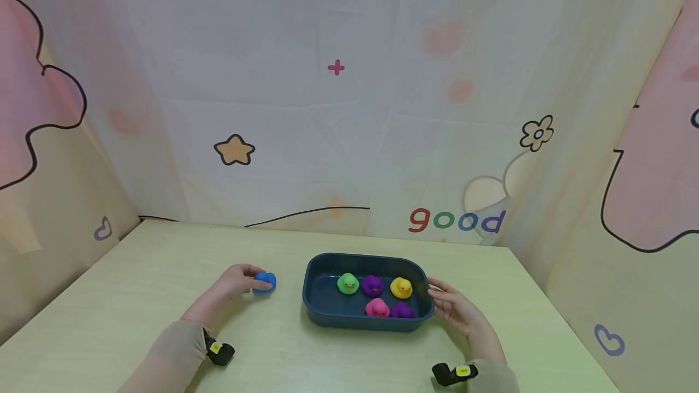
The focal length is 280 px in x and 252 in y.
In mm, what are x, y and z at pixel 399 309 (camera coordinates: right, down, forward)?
(105, 242, 543)

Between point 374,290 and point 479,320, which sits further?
point 374,290

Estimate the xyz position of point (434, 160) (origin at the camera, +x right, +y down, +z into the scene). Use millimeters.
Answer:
(217, -99, 681)

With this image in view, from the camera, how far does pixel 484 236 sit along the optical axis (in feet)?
2.56

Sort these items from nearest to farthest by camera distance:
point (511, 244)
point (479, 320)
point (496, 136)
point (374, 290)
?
1. point (479, 320)
2. point (374, 290)
3. point (496, 136)
4. point (511, 244)

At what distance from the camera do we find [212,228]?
744mm

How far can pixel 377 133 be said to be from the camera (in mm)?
650

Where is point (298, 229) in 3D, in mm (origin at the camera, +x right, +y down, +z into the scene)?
(-127, 97, 765)

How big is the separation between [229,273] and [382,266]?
0.32 metres

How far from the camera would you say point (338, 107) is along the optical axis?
62.4 cm

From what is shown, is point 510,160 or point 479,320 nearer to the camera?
point 479,320

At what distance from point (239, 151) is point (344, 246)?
0.36 metres

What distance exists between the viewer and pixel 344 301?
0.58m

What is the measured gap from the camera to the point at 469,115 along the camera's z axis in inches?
24.91

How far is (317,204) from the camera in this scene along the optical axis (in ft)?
2.43

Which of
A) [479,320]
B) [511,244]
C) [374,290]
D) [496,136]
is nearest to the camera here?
[479,320]

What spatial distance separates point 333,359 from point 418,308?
7.79 inches

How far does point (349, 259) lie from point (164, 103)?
0.56m

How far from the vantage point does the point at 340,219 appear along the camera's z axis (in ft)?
2.49

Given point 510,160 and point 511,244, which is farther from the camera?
point 511,244

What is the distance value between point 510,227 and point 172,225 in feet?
2.98

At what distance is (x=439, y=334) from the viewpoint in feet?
1.74

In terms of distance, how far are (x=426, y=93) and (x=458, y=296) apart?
46.7cm
